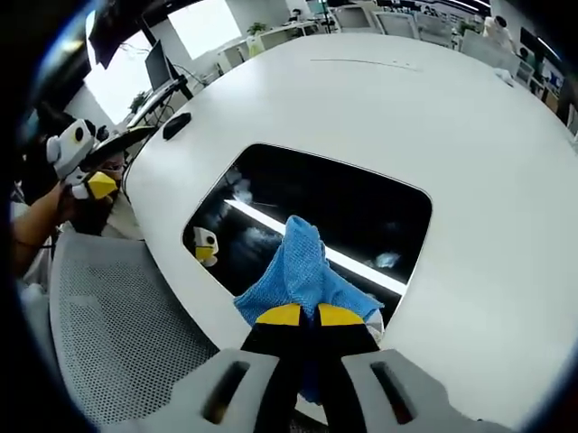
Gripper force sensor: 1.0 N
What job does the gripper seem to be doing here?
It seems to be wiping the dark, shiny panel with a blue cloth.

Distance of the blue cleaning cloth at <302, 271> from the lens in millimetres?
102

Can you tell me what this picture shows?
A gripper with yellow-tipped jaws holds a blue cloth over a dark, shiny rectangular panel on a white table in an office.

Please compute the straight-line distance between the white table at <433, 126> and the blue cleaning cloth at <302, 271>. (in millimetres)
245

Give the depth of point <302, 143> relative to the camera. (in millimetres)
216

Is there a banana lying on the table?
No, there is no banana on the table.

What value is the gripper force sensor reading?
1.0 N

